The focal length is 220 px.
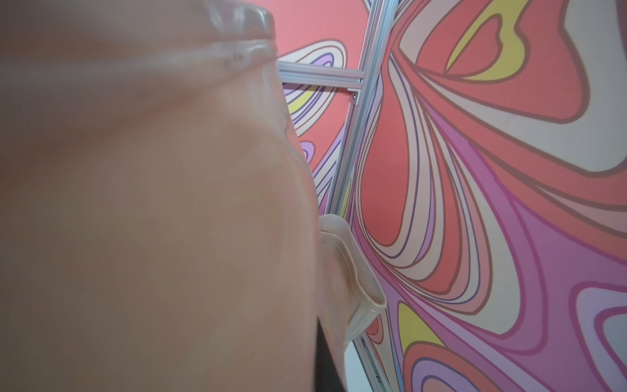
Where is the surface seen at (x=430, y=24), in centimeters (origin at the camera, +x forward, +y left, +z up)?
(32.3, -19.0, 23.5)

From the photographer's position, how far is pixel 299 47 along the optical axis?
423mm

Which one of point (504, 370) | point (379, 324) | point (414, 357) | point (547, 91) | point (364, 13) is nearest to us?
point (547, 91)

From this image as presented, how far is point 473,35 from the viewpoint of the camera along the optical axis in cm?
26.5

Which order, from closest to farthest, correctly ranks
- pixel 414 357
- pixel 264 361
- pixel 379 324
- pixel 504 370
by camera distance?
1. pixel 264 361
2. pixel 504 370
3. pixel 414 357
4. pixel 379 324

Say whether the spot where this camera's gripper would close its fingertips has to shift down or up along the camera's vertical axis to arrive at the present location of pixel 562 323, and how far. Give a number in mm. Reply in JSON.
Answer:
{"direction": "down", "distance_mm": 58}

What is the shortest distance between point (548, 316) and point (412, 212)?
18.8 centimetres

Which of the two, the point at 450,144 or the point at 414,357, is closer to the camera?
the point at 450,144

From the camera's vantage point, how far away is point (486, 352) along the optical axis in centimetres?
26.5

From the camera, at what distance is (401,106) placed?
15.22 inches

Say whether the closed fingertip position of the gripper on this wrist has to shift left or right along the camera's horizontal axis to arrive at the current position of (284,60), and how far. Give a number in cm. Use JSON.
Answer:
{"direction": "left", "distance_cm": 3.6}

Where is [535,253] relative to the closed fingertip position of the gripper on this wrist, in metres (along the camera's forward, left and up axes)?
(0.121, -0.229, -0.002)

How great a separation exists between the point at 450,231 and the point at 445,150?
0.105 meters

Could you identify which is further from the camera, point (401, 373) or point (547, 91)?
point (401, 373)

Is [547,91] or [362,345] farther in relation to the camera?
[362,345]

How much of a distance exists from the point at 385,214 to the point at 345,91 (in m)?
0.263

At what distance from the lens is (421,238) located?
0.357 meters

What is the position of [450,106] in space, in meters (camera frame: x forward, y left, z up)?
(0.298, -0.201, 0.113)

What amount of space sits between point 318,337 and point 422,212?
1.088ft

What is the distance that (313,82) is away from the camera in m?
0.434

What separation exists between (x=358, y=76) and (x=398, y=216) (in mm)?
277

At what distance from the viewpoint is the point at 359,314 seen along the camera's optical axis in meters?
0.287

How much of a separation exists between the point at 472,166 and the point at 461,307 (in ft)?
0.576

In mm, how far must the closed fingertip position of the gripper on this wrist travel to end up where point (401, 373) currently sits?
466

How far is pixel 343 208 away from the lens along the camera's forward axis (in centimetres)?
63.0

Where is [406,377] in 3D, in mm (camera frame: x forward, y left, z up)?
(410, -195, -317)

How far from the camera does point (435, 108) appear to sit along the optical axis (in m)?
0.321
